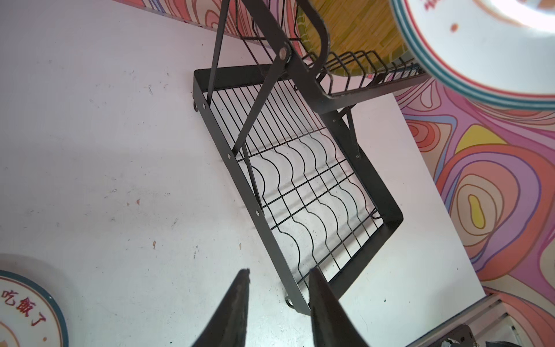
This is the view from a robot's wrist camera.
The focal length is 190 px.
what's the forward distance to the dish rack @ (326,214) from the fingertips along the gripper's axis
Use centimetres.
25.9
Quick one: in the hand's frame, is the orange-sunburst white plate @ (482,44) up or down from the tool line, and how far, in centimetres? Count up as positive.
9.7
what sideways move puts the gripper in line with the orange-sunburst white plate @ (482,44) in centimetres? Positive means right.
10.0
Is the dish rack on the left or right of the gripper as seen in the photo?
right
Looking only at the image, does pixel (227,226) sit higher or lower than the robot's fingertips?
higher
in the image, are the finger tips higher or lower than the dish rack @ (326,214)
lower
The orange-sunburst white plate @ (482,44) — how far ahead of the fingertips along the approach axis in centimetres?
4.7
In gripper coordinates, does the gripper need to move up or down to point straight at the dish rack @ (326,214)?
down
